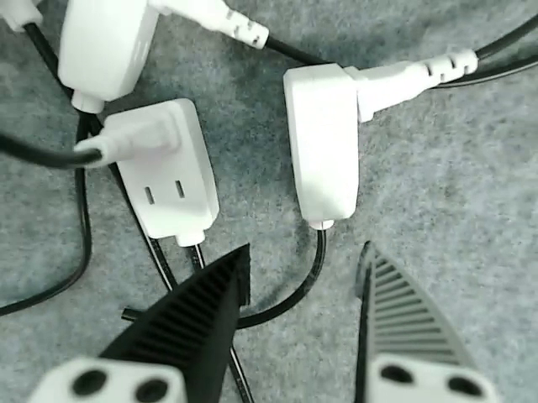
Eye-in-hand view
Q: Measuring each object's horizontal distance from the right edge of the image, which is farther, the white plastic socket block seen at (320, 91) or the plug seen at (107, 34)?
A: the plug
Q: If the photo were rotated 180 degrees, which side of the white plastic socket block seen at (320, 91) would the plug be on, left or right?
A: right
